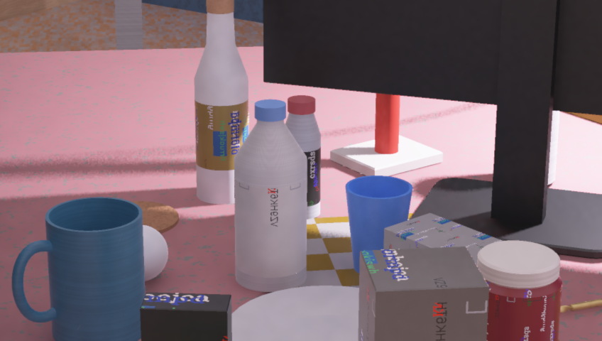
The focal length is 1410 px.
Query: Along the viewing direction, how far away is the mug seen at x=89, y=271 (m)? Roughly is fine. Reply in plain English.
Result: The camera sees the mug seen at x=89, y=271 at a depth of 1.2 meters.
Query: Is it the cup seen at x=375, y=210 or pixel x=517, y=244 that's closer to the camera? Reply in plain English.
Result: Comparing how far the cup seen at x=375, y=210 and pixel x=517, y=244 are from the camera, the nearer is pixel x=517, y=244.
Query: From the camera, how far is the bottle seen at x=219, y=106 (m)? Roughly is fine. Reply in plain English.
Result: Seen from the camera, the bottle seen at x=219, y=106 lies at a depth of 1.5 meters.
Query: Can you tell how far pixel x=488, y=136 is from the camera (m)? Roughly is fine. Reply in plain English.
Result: The camera sees pixel x=488, y=136 at a depth of 1.8 meters.
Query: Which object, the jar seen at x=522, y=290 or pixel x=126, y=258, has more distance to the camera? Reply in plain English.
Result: In this photo, of the jar seen at x=522, y=290 and pixel x=126, y=258, the more distant one is pixel x=126, y=258.
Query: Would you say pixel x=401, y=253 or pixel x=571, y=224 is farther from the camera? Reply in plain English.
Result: Between pixel x=401, y=253 and pixel x=571, y=224, the more distant from the lens is pixel x=571, y=224.
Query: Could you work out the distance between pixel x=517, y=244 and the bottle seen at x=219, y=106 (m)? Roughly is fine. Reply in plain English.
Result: A string stretched from pixel x=517, y=244 to the bottle seen at x=219, y=106 would measure 0.5 meters.
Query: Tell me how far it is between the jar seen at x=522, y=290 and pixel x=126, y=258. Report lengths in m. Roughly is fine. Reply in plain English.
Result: The distance separating the jar seen at x=522, y=290 and pixel x=126, y=258 is roughly 0.4 meters.
